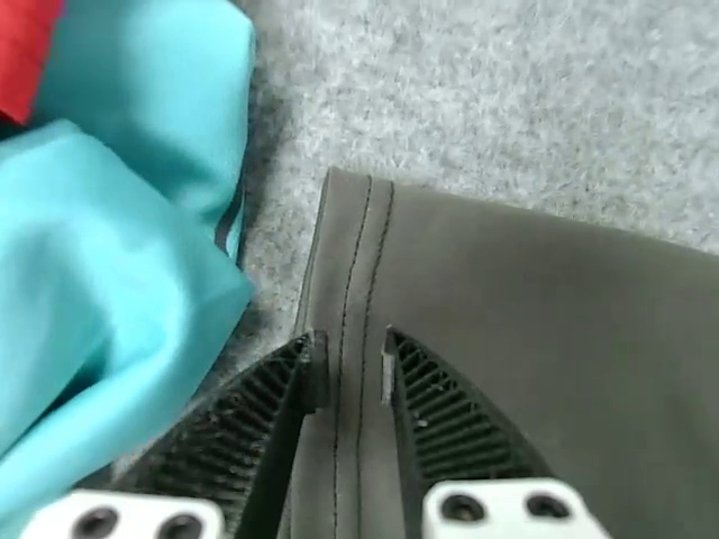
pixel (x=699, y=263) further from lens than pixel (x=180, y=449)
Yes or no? yes
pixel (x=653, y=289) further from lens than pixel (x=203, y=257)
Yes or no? yes
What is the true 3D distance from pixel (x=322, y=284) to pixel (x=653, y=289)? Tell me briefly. Roughly 9.6 cm in a straight line.
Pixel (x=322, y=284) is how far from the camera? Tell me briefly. Close to 14.4 cm.
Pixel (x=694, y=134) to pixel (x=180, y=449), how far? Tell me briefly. The distance is about 17.2 cm.
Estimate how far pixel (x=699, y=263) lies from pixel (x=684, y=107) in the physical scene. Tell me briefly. Straight line: 5.0 cm.
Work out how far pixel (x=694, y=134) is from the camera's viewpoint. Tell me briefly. Around 16.0 cm.
